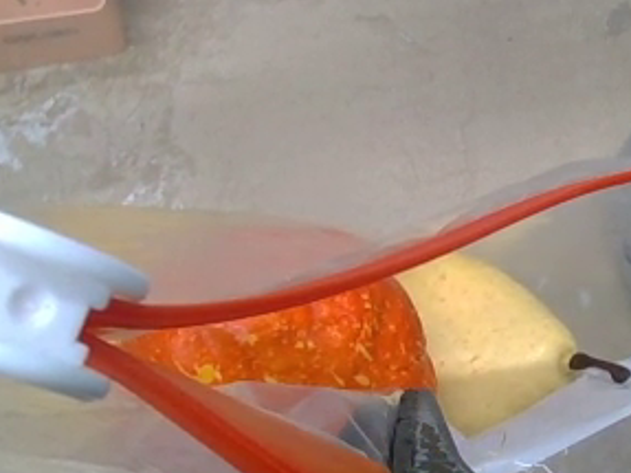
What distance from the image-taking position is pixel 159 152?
1.362ft

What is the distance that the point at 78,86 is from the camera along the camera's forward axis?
0.423 m

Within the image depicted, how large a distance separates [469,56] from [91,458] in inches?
10.08

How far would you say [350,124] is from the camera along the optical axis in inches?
16.47

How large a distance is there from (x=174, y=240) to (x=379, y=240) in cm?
9.2

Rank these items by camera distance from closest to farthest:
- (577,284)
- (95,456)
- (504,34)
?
(95,456) → (577,284) → (504,34)

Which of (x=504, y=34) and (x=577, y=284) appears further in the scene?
(x=504, y=34)

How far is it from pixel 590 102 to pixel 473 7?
7.7 centimetres

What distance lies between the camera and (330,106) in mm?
421

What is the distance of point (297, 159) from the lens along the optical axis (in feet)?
1.358

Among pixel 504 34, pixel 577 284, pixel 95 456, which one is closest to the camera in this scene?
pixel 95 456

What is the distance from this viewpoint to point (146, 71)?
42.5 cm

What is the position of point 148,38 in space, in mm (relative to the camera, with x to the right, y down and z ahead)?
(-78, -95, 429)

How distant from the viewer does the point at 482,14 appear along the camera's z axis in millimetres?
433

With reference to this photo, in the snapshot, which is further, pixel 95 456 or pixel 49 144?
pixel 49 144

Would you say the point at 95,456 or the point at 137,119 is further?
the point at 137,119

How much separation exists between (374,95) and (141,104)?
11.0 cm

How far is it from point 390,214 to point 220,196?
0.259ft

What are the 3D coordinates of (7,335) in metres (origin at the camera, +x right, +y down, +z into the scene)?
(-0.033, 0.011, 0.098)

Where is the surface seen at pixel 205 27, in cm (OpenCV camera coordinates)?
(-5.2, -10.1, 43.1)

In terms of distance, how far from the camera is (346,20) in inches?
17.00

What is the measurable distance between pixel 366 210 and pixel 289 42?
92mm

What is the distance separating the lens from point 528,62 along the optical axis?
0.426 metres
